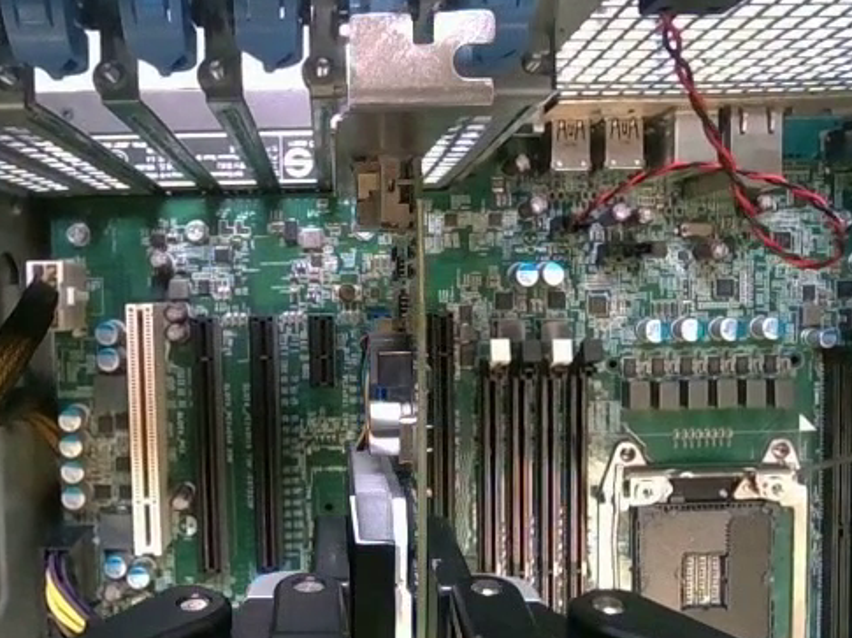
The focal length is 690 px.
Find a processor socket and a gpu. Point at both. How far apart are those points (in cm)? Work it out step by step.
Processor socket: at (698, 563), depth ~ 24.7 cm
Gpu: at (376, 496), depth ~ 14.2 cm
Difference across the image ~ 13.3 cm
Depth difference = 24.7 - 14.2 = 10.5 cm
Distance = sqrt(difference across the image**2 + depth difference**2) = sqrt(13.3**2 + 10.5**2) = 16.9 cm
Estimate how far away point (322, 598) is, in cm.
10.7
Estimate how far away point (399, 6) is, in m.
0.126
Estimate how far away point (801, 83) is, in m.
0.197
